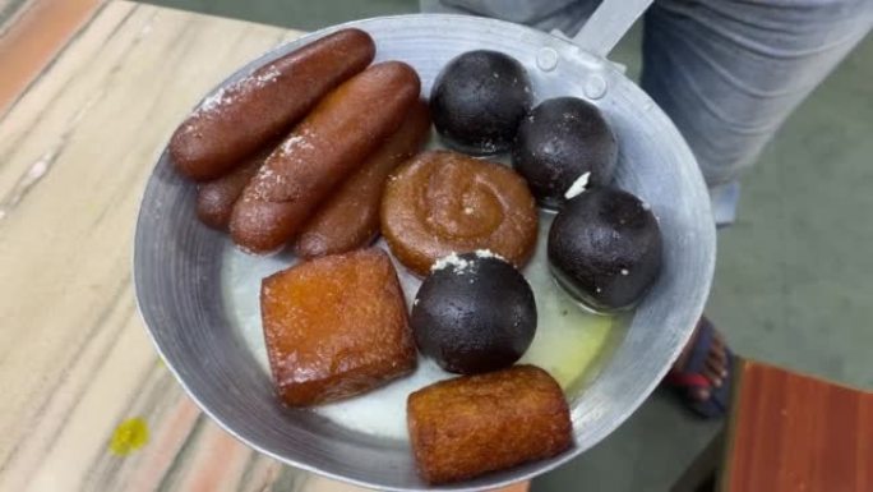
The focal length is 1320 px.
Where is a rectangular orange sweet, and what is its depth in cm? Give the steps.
Pixel: (486, 423)
Edge pixels: (410, 438), (567, 407)
Size in pixels = sqrt((567 - 410)^2 + (438 - 407)^2) = 160 px
Physical size ≈ 5.8 cm
Depth = focal length * physical size / size in pixels = 1320 * 5.8 / 160 = 47.9 cm
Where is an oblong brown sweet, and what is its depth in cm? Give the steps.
Pixel: (264, 104)
Edge pixels: (175, 162), (369, 35)
Size in pixels = sqrt((369 - 175)^2 + (162 - 35)^2) = 232 px
Physical size ≈ 9.5 cm
Depth = focal length * physical size / size in pixels = 1320 * 9.5 / 232 = 54.1 cm
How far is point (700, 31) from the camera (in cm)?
66.9
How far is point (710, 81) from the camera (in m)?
0.69
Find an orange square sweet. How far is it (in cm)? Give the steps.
Pixel: (336, 327)
Edge pixels: (275, 381), (396, 274)
Size in pixels = sqrt((396 - 275)^2 + (381 - 274)^2) = 162 px
Physical size ≈ 6.2 cm
Depth = focal length * physical size / size in pixels = 1320 * 6.2 / 162 = 50.5 cm
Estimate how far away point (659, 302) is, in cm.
51.6
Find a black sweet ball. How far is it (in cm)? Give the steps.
Pixel: (474, 313)
Edge pixels: (410, 321), (535, 306)
Size in pixels = sqrt((535 - 410)^2 + (321 - 306)^2) = 126 px
Physical size ≈ 4.7 cm
Depth = focal length * physical size / size in pixels = 1320 * 4.7 / 126 = 49.2 cm
